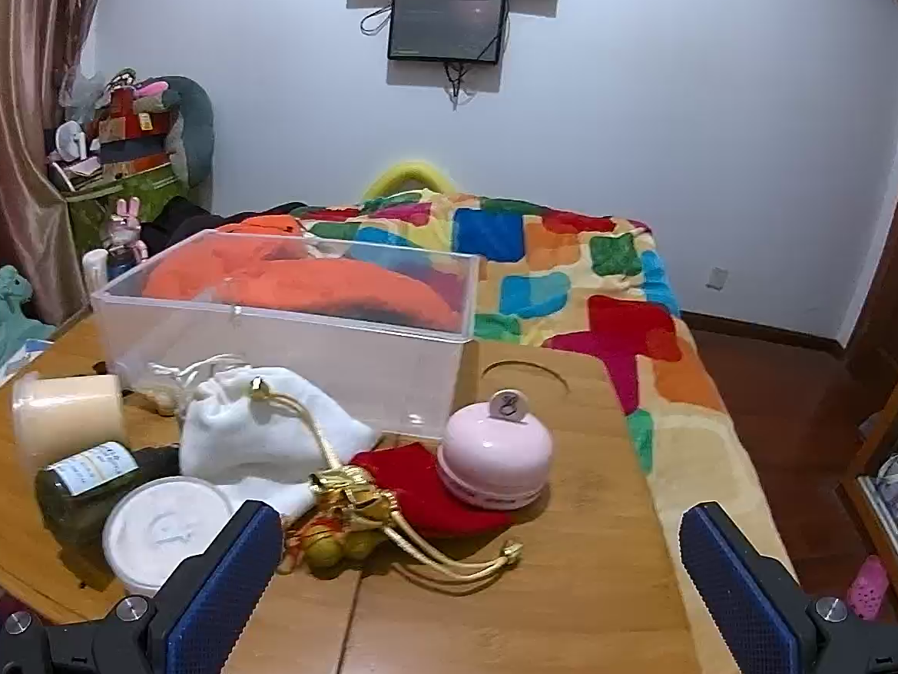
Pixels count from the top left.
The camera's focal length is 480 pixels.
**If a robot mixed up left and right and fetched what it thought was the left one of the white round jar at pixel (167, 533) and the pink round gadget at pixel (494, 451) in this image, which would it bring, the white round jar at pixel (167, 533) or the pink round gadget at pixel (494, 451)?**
the pink round gadget

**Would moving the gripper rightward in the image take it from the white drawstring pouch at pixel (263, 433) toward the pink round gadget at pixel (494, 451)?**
yes

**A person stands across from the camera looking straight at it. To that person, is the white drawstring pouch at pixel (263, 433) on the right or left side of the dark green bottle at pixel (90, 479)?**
left

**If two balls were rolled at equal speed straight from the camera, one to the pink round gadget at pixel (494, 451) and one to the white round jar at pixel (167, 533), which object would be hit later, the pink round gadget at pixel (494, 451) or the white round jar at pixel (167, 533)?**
the pink round gadget

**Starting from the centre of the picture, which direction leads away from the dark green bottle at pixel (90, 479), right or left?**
right

